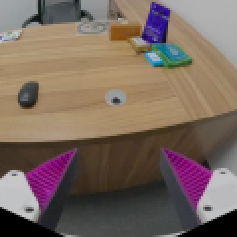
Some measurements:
Prompt: Where along the depth axis is the small round grommet seen at (115, 99), counting from the camera, in inches? Just the number.
Response: 21.0

Prompt: Where along the depth axis is the wooden table seen at (78, 119), counting from the camera, in inches? Just the number.
Response: 18.8

Prompt: Where along the depth axis is the spot at pixel (180, 22), counting from the camera, in inches? Just the number.
Response: 40.4

Prompt: Where along the depth axis is the spot at pixel (103, 64), counting from the camera, in inches? Just the number.
Response: 25.0

Prompt: Where along the depth axis is the purple upright box seen at (157, 20), counting from the camera, in inches? Just the number.
Response: 26.9

Prompt: Where along the depth axis is the spot at pixel (143, 75), counting from the camera, in inches? Just the number.
Response: 24.2

Prompt: Is the teal book seen at (168, 56) further back in the scene than the dark mouse seen at (28, 95)? (yes/no)
Response: yes

